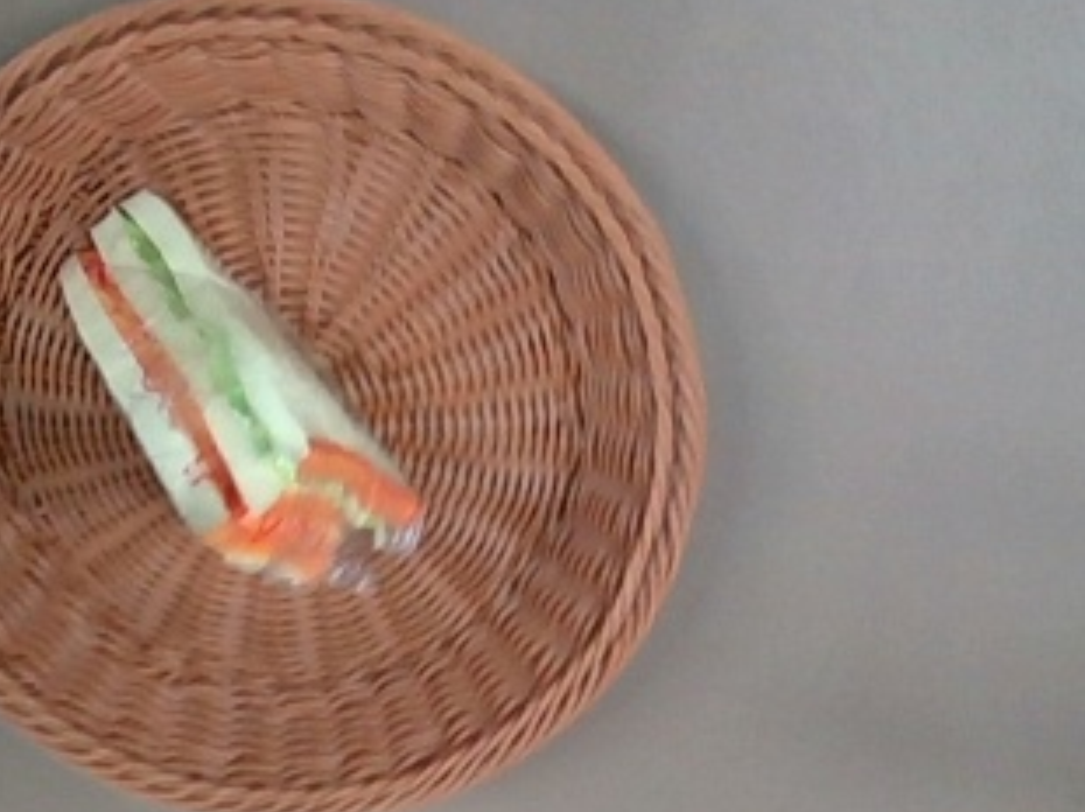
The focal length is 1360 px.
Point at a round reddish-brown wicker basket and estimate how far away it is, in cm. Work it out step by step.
Pixel: (547, 610)
Edges: (172, 803), (371, 9)
Size in pixels = sqrt((371 - 172)^2 + (803 - 9)^2) = 819 px
Physical size ≈ 28.9 cm
Distance from the camera = focal length * physical size / size in pixels = 1360 * 28.9 / 819 = 48.0 cm
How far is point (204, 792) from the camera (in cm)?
50.7
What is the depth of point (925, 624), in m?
0.52
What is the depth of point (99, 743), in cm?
50.6
